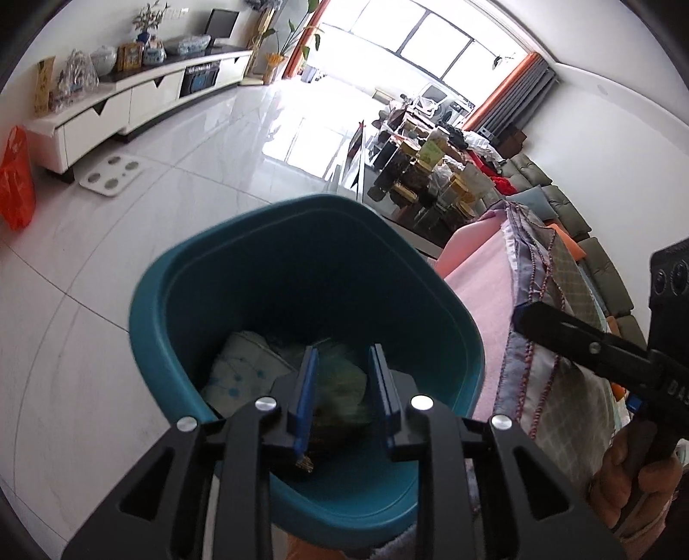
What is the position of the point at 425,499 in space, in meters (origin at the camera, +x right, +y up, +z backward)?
(0.018, -0.049, -0.045)

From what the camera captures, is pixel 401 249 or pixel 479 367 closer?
pixel 479 367

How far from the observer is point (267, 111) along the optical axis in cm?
171.1

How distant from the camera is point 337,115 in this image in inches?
90.56

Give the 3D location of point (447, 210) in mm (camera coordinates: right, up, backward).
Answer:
(396, 300, -952)

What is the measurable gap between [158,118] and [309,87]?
88.49 inches

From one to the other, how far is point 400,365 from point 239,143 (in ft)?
5.094

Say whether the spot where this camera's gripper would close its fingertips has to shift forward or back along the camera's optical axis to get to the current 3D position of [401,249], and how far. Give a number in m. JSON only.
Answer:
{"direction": "forward", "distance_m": 0.082}

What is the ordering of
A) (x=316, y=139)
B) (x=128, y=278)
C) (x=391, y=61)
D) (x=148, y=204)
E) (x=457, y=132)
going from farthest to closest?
(x=391, y=61) → (x=457, y=132) → (x=316, y=139) → (x=148, y=204) → (x=128, y=278)

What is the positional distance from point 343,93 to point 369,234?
13.045 ft

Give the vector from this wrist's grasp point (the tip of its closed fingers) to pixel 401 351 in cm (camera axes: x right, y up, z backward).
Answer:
(5.4, -2.9, -12.2)

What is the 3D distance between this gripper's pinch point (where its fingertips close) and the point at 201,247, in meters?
0.102

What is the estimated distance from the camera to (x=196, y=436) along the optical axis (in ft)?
0.184

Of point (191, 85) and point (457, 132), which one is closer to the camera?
point (191, 85)

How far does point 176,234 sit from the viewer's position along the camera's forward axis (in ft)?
2.670

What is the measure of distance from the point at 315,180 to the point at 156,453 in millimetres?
1529

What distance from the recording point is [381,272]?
22.5 cm

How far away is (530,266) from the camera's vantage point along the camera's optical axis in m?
0.181

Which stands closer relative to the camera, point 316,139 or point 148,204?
point 148,204

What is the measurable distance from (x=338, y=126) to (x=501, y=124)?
223.3cm

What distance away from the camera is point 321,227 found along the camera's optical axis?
207 millimetres

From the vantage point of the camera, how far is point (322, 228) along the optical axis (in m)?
0.207

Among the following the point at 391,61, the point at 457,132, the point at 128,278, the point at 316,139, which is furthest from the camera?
the point at 391,61

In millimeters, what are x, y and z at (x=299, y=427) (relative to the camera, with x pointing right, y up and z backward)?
(-14, -41, -69)

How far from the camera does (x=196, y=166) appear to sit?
3.419 feet

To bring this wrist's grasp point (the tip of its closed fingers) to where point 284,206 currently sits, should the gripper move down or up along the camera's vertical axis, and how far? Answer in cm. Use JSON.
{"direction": "up", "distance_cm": 9.1}

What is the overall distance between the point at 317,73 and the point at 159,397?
12.812ft
